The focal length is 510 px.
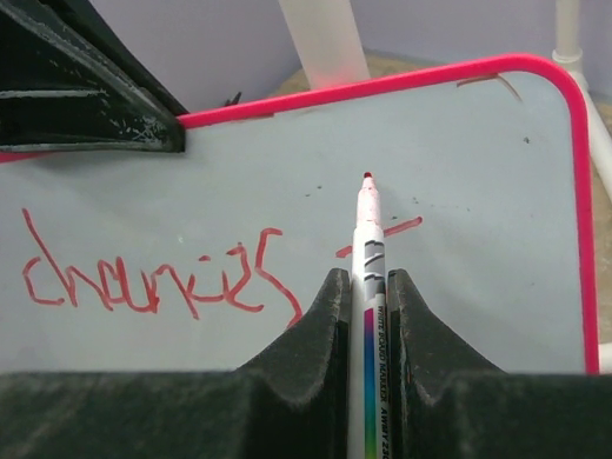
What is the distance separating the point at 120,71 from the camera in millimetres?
217

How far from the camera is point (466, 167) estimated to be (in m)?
0.192

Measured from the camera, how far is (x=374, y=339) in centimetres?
11.4

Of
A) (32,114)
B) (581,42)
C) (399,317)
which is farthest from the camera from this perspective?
(581,42)

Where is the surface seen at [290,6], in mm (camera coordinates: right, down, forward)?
(-5, -81, 187)

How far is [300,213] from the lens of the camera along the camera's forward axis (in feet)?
0.736

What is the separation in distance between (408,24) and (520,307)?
62.2 centimetres

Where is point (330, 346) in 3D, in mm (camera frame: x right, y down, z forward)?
(5, 21, 93)

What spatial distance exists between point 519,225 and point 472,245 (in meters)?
0.021

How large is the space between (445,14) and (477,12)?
2.05 inches

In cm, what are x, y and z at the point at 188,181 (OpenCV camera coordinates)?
(-5.1, -2.1, 23.6)

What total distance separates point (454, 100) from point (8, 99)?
0.179m

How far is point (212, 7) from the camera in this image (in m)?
0.722

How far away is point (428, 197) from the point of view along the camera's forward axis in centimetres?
20.2

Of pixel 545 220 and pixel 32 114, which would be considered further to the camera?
pixel 32 114

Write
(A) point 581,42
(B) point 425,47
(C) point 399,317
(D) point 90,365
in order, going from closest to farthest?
(C) point 399,317 → (D) point 90,365 → (A) point 581,42 → (B) point 425,47

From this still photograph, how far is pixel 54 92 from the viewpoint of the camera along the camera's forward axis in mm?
218

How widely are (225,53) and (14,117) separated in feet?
1.885

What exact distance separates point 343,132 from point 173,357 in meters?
0.160

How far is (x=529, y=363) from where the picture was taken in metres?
0.218

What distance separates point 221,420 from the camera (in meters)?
0.034

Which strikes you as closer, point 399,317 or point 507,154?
point 399,317

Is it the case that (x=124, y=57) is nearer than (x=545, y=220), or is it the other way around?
(x=545, y=220)
